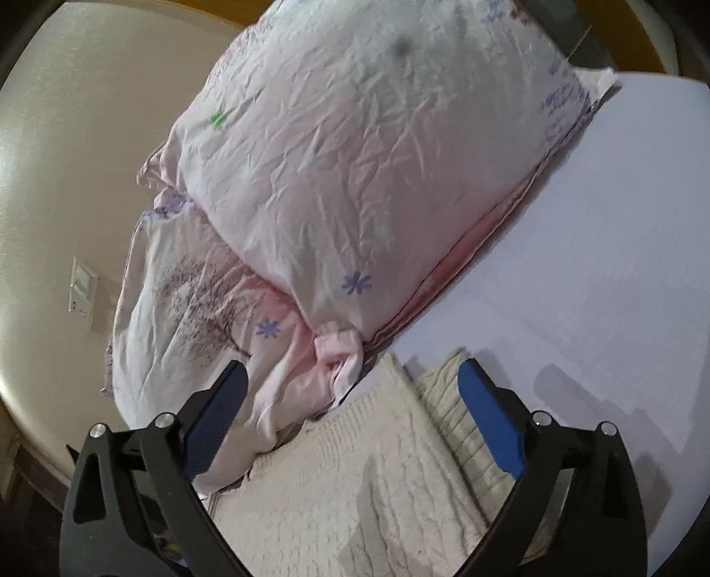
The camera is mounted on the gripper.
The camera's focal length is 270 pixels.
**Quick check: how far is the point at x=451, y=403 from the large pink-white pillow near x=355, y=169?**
19.3 cm

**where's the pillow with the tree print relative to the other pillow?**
The tree-print pillow is partly under the other pillow, on its left side.

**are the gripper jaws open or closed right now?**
Open, holding nothing

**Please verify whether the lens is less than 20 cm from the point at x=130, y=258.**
no

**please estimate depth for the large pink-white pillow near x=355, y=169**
20.5 cm

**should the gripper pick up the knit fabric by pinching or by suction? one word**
Pinching

